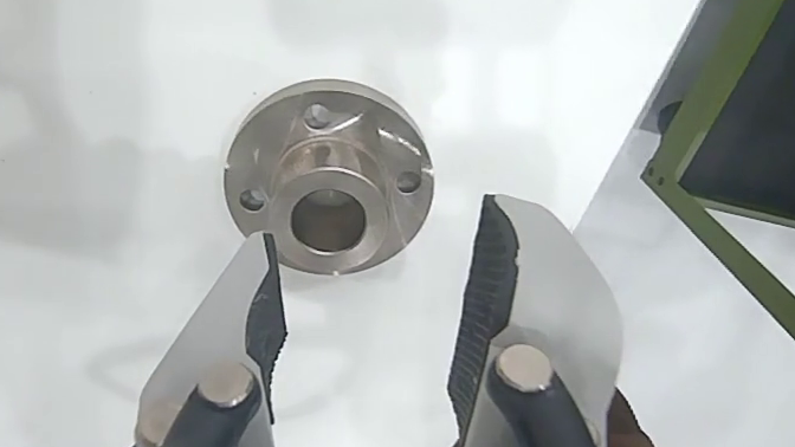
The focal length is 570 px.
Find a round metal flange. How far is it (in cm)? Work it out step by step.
Position in the image: (329, 193)
Opposite edges: (225, 176), (431, 176)
Size in pixels = 431 - 225 = 206 px
Physical size ≈ 5.5 cm
Distance from the camera = focal length × physical size / size in pixels = 570 × 5.5 / 206 = 15.2 cm
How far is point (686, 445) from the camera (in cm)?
127.3
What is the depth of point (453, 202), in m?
0.164
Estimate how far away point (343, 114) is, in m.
0.141
